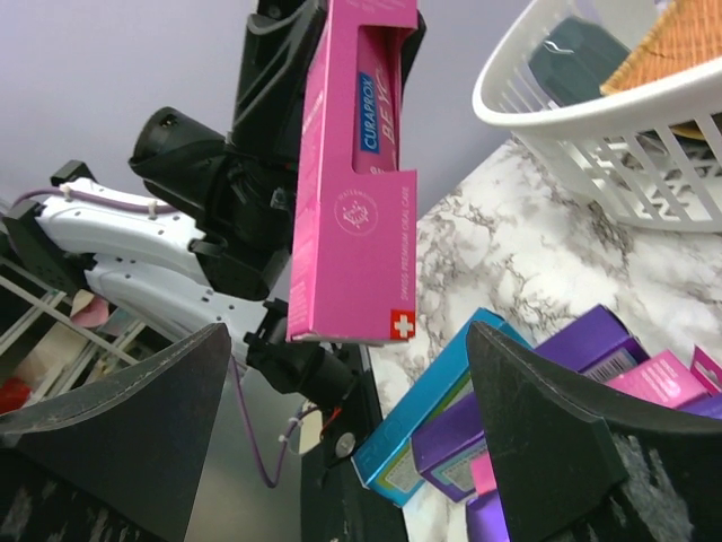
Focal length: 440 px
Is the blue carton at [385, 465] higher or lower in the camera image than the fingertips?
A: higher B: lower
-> B: lower
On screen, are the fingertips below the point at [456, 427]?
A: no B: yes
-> A: no
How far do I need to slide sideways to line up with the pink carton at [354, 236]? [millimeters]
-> right by 3 mm
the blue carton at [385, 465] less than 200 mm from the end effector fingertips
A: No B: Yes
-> A: No
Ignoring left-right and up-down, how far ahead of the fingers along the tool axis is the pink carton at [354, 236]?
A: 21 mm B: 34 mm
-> A: 21 mm
